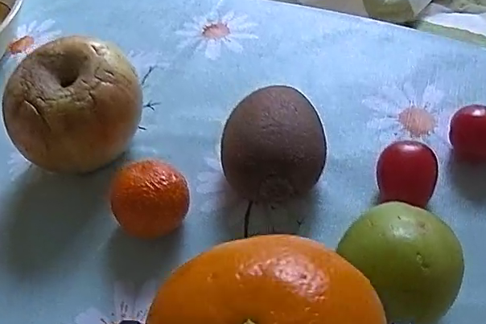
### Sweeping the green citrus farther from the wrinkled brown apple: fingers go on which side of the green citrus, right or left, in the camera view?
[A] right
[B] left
B

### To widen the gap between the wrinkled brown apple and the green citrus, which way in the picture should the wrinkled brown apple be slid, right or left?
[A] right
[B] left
B

